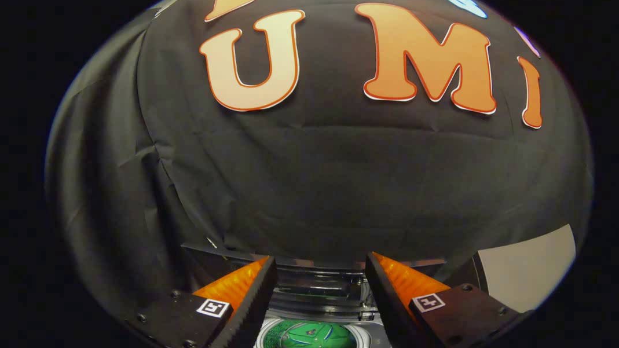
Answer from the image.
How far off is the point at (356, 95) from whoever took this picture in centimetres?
About 34.7 cm
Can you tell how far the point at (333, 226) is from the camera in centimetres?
About 56.8 cm
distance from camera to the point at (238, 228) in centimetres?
About 71.2 cm
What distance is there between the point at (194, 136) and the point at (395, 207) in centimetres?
About 66.3 cm
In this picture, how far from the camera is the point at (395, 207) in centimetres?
About 47.5 cm
